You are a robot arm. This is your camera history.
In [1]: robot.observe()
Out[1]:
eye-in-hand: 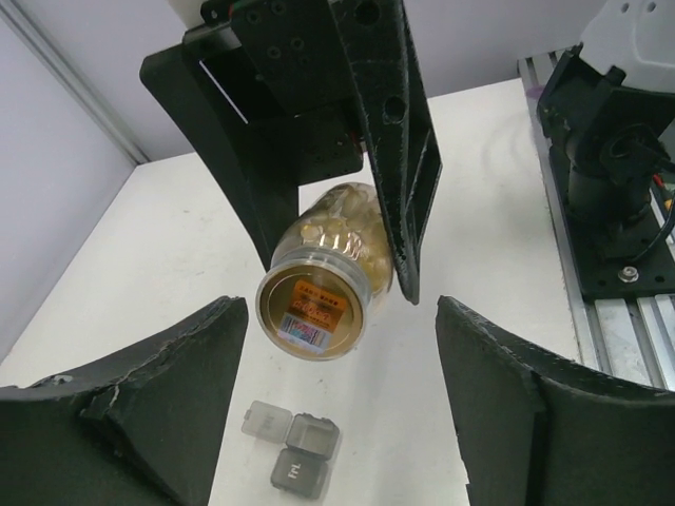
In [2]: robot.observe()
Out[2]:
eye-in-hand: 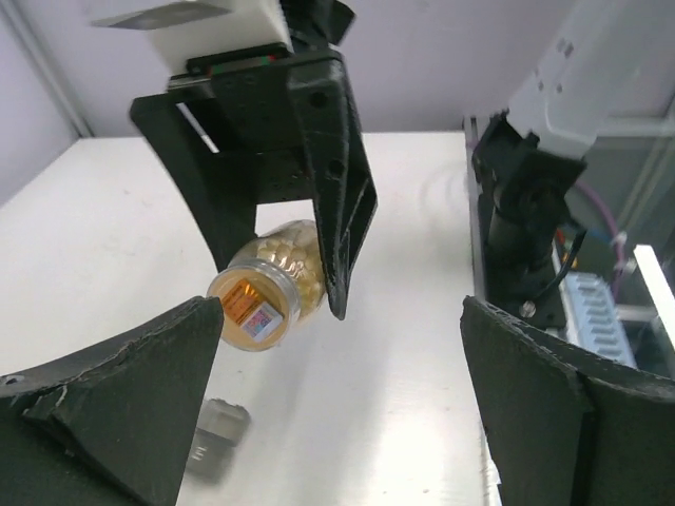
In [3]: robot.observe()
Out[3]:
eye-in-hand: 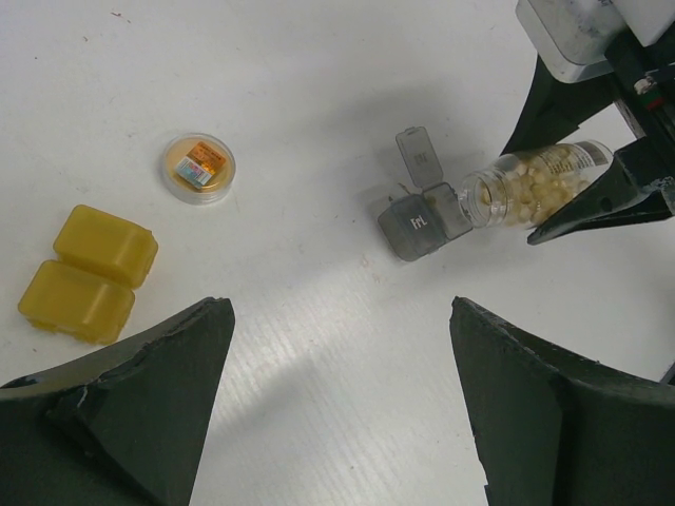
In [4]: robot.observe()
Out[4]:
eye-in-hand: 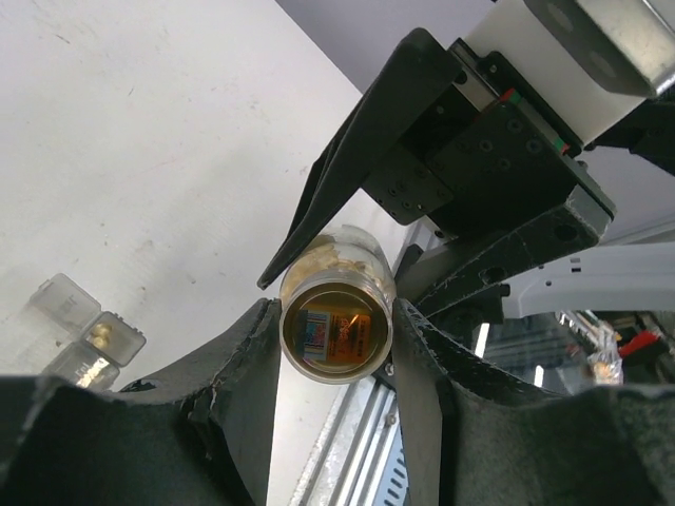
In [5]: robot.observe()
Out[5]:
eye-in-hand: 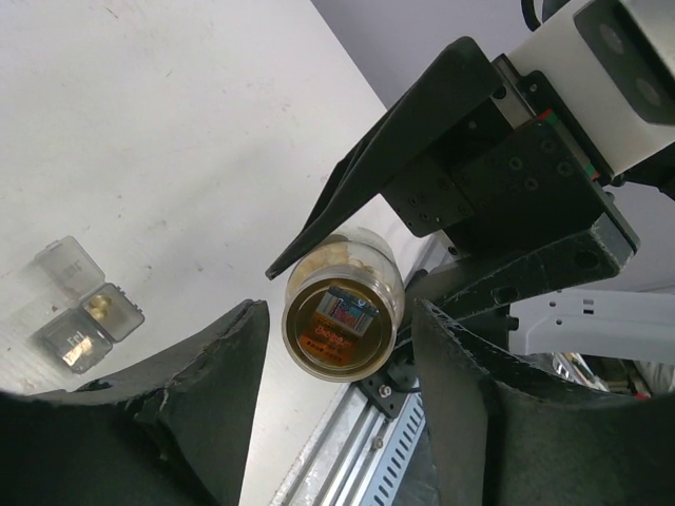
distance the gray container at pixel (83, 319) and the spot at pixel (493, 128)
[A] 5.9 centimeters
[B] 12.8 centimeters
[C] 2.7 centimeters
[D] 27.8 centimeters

D

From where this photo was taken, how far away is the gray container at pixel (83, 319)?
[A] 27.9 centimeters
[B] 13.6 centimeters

A

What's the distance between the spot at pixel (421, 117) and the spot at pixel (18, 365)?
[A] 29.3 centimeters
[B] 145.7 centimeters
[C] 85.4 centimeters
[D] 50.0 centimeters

A

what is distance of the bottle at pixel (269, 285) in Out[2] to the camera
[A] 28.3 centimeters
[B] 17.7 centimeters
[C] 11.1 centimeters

B

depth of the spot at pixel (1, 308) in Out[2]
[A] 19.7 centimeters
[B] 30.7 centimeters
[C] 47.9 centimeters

C

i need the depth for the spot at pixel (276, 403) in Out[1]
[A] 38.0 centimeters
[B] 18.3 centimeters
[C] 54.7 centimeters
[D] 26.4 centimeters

A

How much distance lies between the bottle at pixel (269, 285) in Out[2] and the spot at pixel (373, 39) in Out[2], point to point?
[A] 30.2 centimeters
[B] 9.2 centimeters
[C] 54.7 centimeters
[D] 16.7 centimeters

C

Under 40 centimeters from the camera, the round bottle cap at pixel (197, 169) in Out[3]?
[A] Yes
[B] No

A

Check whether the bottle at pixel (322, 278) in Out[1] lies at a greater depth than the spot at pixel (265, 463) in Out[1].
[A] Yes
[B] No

B

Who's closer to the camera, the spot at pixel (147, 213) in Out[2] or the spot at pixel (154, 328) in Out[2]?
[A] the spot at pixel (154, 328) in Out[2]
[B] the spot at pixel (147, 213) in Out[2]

A

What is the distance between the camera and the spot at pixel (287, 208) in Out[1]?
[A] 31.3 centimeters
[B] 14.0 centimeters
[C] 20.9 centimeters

C

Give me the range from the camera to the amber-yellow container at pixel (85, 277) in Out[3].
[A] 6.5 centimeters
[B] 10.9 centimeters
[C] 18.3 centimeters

C

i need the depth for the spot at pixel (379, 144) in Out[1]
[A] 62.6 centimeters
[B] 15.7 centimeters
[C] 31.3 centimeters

B

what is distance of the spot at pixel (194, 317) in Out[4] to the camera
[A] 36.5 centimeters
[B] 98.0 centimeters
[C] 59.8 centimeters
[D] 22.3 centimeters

A

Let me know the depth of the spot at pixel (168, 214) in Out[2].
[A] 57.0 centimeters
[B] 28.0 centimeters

A

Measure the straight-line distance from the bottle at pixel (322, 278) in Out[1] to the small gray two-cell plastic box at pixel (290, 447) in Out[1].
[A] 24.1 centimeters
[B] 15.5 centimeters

A

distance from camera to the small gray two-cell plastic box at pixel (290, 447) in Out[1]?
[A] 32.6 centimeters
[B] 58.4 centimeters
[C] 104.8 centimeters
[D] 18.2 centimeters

A

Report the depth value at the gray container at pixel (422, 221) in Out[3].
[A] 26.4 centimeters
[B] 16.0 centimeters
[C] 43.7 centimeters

A

